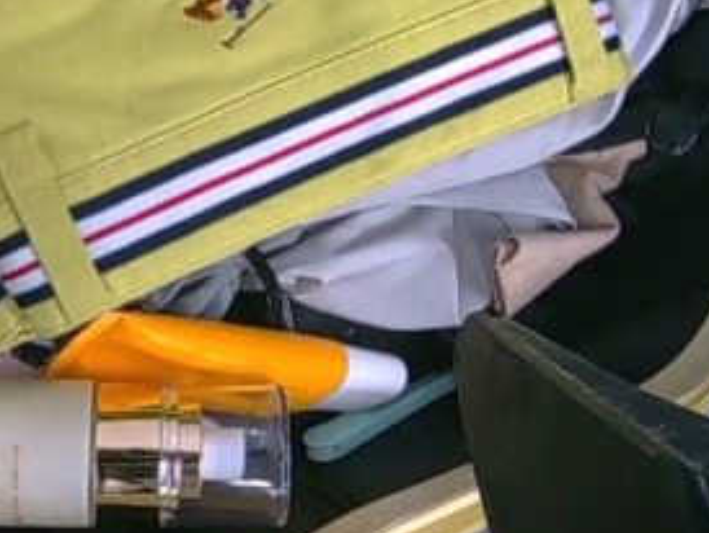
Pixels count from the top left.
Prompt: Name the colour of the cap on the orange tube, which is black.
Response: It's white, not black

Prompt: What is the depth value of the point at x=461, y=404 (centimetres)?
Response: About 15.3cm.

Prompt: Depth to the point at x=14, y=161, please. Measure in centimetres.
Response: About 24.9cm.

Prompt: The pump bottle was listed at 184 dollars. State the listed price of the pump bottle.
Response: 184 dollars

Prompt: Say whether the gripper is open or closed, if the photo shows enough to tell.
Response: Can't tell from this view

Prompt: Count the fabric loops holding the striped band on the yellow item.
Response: Two

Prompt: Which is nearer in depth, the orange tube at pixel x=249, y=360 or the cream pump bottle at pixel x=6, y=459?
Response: The cream pump bottle.

